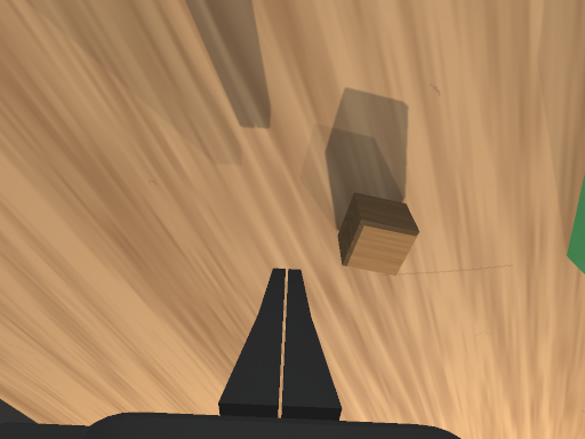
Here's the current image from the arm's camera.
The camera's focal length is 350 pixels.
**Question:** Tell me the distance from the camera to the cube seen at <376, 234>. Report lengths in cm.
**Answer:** 11.8 cm.

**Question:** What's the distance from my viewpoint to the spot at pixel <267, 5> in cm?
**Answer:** 10.0 cm.

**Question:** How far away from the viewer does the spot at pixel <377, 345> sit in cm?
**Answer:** 18.5 cm.

